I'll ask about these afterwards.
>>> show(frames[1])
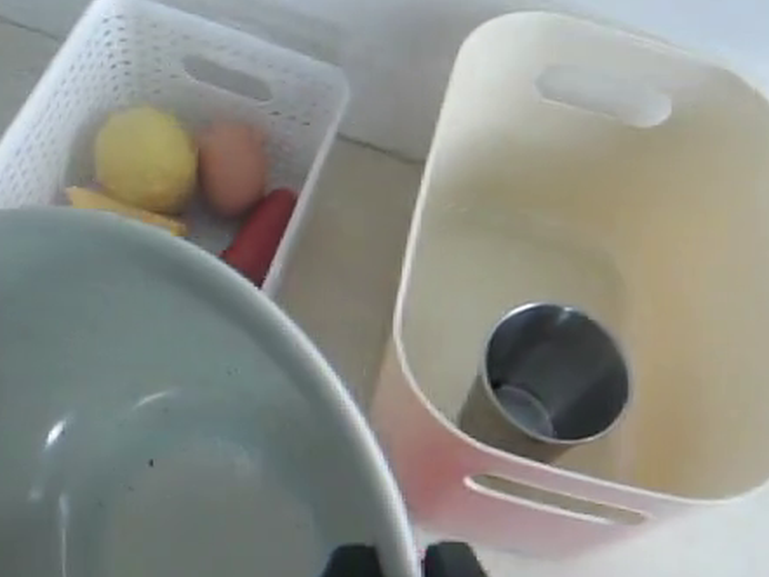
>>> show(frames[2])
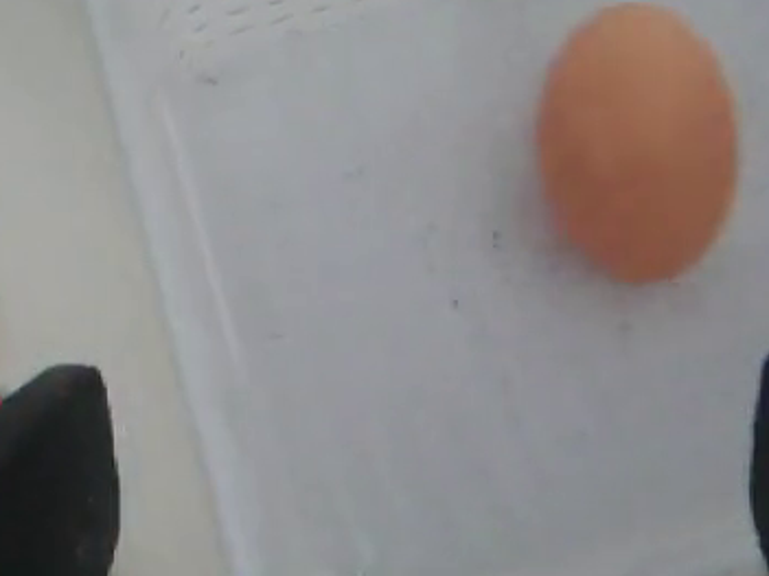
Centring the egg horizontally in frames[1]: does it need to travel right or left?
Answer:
Right.
